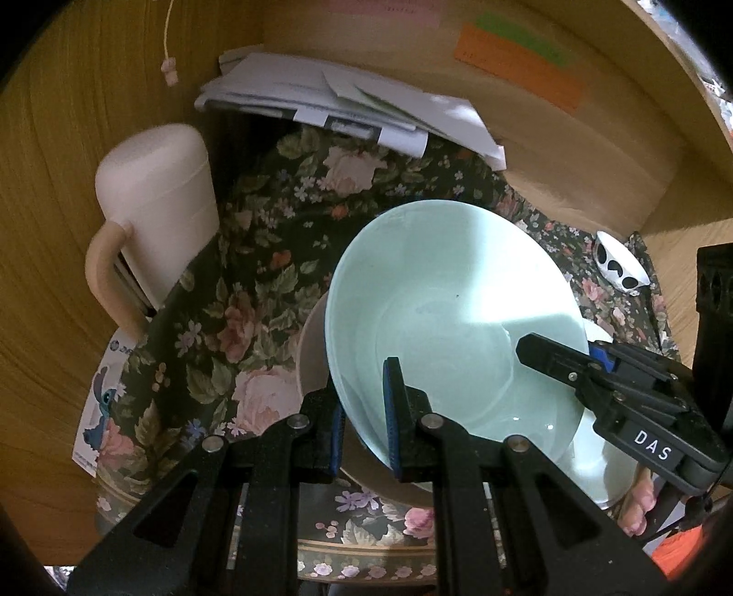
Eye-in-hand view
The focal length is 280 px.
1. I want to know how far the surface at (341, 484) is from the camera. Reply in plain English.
Depth: 14.9 cm.
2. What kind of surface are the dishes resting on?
A dark floral cloth
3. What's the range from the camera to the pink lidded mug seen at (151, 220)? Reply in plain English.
Around 12.3 cm.
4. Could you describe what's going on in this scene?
Black gripper jaws reach in toward a large, pale mint bowl above a dark cloth printed with flowers. A pink mug stands to the left, a pile of papers lies at the back, and a small white bowl with black spots sits to the right. Wooden panels surround the area, and part of a person's hand shows at the lower right.
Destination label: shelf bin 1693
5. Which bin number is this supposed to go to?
Bin 1693
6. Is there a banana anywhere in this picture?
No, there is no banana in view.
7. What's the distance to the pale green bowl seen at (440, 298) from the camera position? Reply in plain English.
Close to 16.3 cm.
